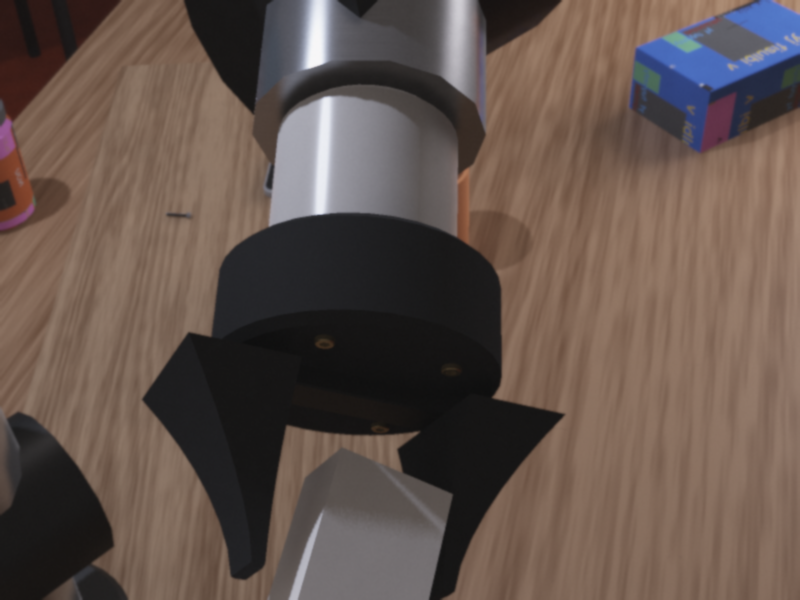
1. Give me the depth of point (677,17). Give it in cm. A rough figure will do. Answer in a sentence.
I'd say 124 centimeters.
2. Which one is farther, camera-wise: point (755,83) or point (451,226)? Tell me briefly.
Probably point (755,83).
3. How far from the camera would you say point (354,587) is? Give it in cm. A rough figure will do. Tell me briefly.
27 centimeters from the camera.
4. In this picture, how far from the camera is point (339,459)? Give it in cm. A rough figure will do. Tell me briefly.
28 centimeters or so.
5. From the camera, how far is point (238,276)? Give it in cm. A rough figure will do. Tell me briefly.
Estimated at 29 centimeters.
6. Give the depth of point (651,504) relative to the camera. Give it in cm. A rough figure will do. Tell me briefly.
Depth: 76 centimeters.
